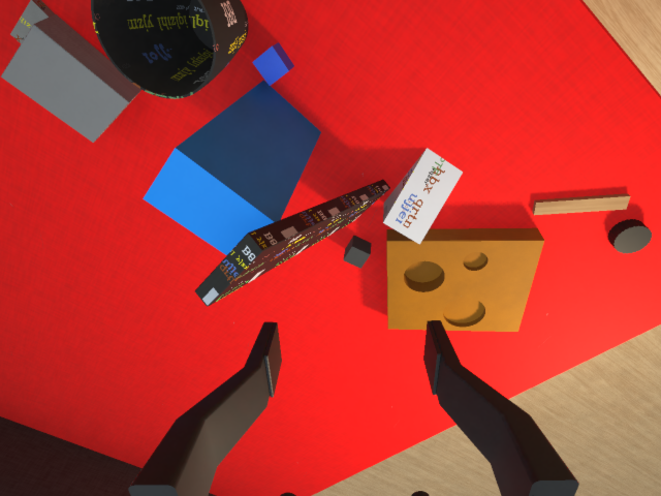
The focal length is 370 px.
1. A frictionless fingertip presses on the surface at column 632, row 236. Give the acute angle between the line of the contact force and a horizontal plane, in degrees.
90 degrees.
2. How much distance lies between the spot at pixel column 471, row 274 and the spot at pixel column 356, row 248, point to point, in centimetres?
13.1 centimetres.
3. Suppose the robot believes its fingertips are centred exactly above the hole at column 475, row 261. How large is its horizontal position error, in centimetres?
15.8 centimetres.
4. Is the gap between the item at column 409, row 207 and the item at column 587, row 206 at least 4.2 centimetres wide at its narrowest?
Yes.
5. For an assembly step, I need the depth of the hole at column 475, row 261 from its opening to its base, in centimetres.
0.6 centimetres.
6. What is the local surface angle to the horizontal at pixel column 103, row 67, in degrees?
90 degrees.
